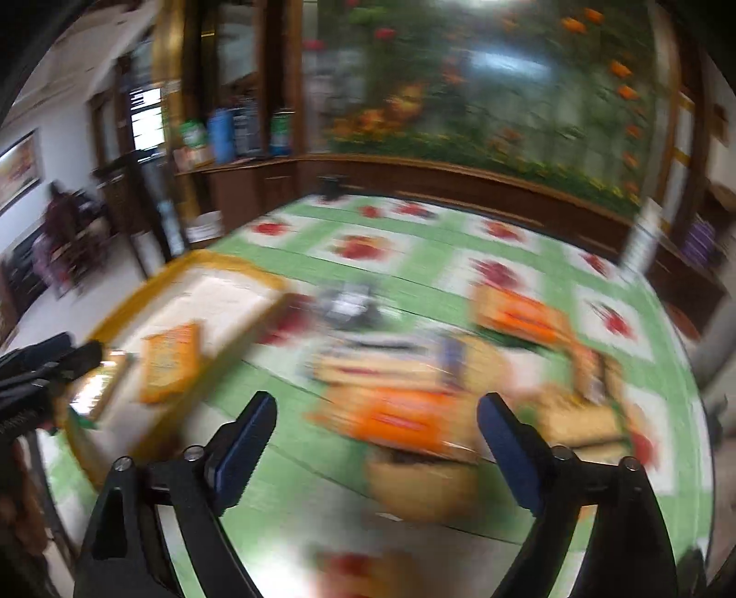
How far from the camera would you say the green fruit-print tablecloth seen at [414, 258] is (millimeters)? No need to be exact. Format: JSON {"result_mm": 408}
Looking at this photo, what's the depth of the spot at pixel [436, 146] (millimeters)? No need to be exact. Format: JSON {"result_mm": 1090}
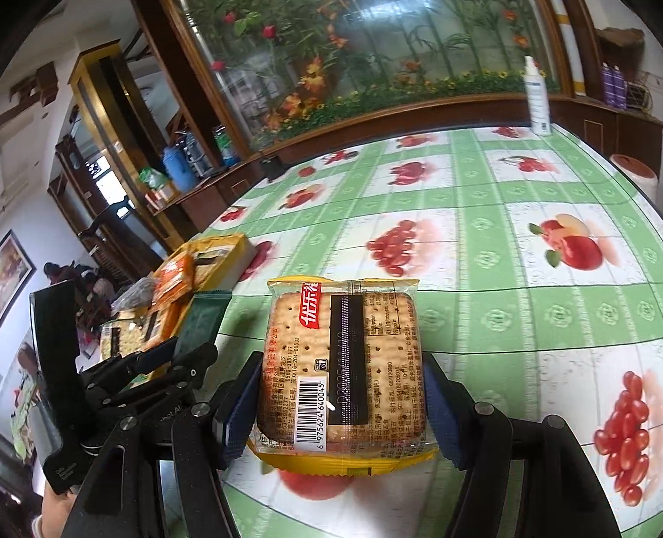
How far from the camera would you say the glossy cracker pack seen at [341, 369] is (millimeters)? No need to be exact. Format: JSON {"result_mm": 101}
Looking at this photo, what's the depth of the spot at pixel [473, 379] (millimeters)? No need to be exact. Format: JSON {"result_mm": 143}
